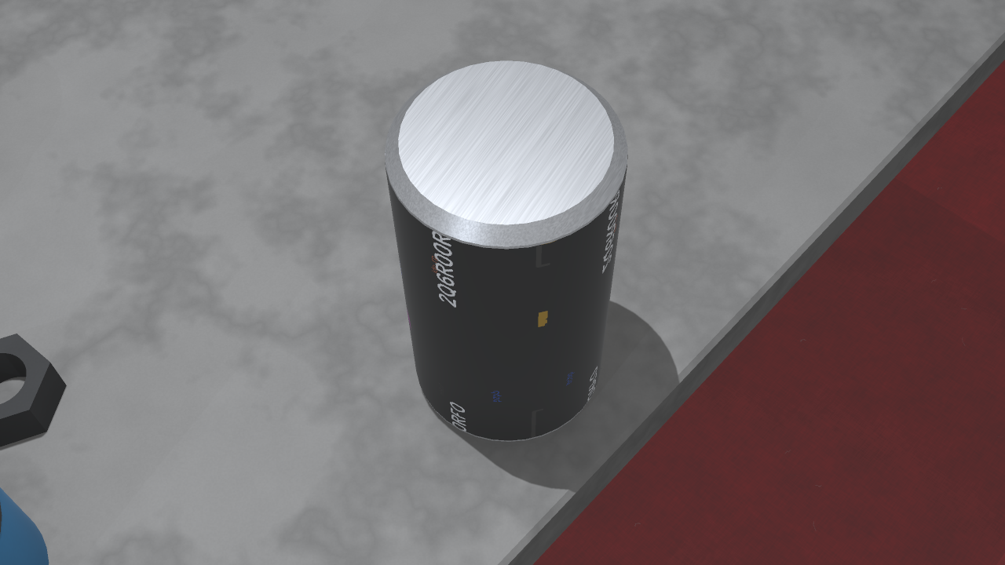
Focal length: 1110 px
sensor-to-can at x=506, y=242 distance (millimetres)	283
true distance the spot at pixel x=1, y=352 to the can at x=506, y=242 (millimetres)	205
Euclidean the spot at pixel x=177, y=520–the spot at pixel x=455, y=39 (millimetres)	240
